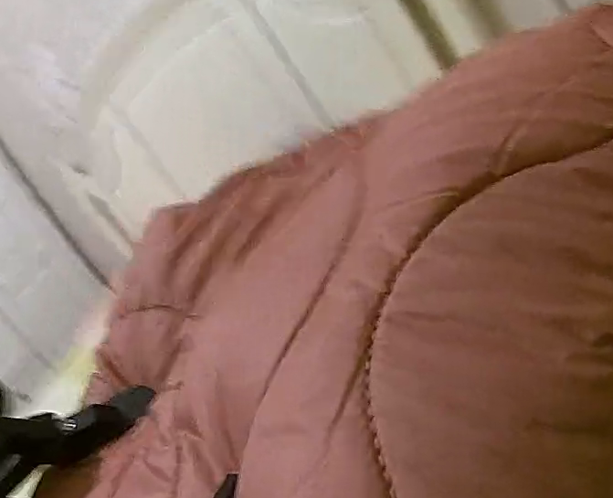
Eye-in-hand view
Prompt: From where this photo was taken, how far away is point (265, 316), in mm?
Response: 122

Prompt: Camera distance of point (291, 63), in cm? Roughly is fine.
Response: 130

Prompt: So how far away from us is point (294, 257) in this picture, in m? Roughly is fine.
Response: 0.13

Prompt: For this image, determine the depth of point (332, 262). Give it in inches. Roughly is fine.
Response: 5

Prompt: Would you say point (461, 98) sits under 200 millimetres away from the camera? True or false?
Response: true

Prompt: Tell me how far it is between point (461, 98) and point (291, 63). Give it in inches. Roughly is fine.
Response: 49

